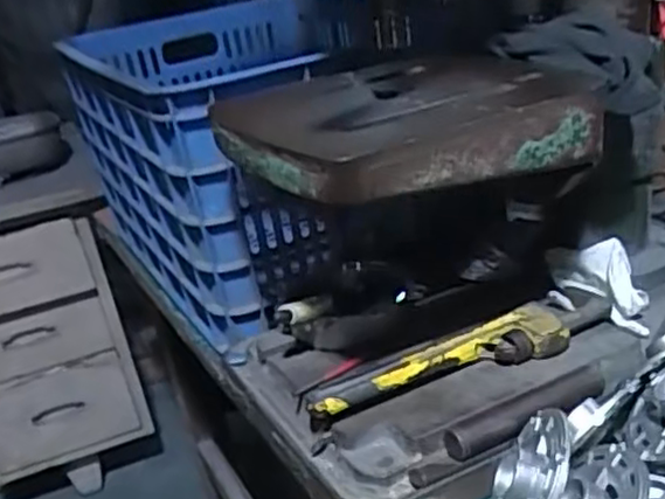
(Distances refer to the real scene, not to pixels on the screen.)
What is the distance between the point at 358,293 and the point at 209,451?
2.629 feet

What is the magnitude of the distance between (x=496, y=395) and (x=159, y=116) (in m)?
0.430

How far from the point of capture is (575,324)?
2.265 feet

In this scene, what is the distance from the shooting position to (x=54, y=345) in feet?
5.475

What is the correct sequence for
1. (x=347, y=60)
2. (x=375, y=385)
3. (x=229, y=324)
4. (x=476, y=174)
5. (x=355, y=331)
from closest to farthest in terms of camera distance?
(x=476, y=174) < (x=375, y=385) < (x=355, y=331) < (x=347, y=60) < (x=229, y=324)

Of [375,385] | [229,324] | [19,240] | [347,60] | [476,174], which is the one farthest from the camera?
[19,240]

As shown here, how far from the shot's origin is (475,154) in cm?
55.6

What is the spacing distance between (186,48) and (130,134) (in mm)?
399

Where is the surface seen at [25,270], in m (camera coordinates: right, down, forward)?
(-0.602, 0.045, 1.595)

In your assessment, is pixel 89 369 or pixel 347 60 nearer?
pixel 347 60

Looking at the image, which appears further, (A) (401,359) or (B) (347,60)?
(B) (347,60)

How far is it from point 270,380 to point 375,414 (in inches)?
6.52

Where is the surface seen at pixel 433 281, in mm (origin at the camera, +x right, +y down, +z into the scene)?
(110, 35, 850)

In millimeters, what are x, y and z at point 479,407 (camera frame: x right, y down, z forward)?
(119, 127, 617)

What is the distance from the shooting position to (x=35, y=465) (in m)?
1.727

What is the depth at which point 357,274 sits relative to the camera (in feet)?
2.735

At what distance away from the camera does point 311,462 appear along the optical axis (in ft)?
2.090

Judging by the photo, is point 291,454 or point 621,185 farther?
point 621,185

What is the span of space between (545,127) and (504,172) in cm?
4.6

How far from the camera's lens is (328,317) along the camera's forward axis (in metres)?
0.724

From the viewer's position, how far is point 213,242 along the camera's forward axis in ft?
2.795

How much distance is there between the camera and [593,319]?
700 mm

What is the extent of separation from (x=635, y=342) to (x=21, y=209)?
1.242 metres
